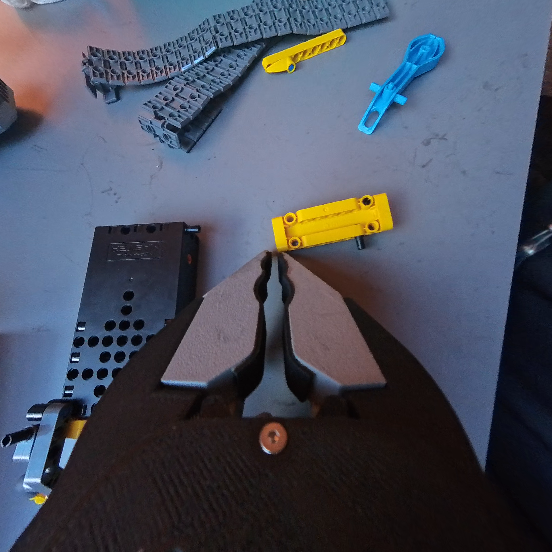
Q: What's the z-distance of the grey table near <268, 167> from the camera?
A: 17.3 cm
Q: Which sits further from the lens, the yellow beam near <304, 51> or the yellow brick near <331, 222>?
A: The yellow beam
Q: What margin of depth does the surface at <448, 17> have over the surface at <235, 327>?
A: 11.1 cm
